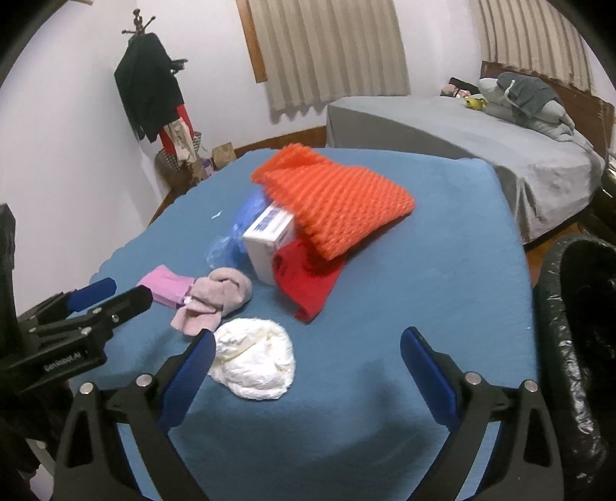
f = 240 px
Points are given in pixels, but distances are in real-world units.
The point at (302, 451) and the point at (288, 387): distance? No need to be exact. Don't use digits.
forty-six millimetres
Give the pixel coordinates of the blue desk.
(442, 269)
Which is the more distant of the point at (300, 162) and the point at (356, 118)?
the point at (356, 118)
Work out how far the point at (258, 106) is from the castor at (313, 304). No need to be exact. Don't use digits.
no castor in view
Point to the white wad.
(255, 364)
